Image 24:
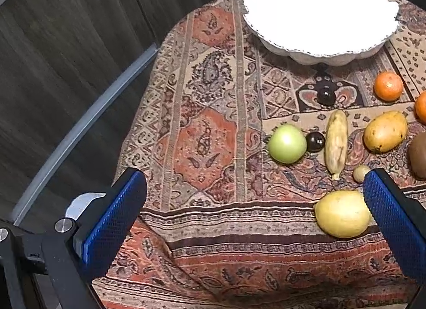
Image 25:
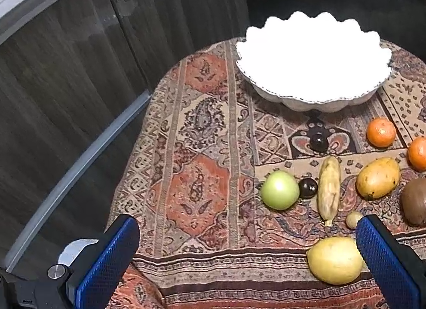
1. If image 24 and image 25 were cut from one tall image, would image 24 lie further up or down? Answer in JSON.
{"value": "down"}
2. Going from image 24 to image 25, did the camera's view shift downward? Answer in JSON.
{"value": "no"}
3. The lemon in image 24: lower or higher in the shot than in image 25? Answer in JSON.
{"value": "higher"}
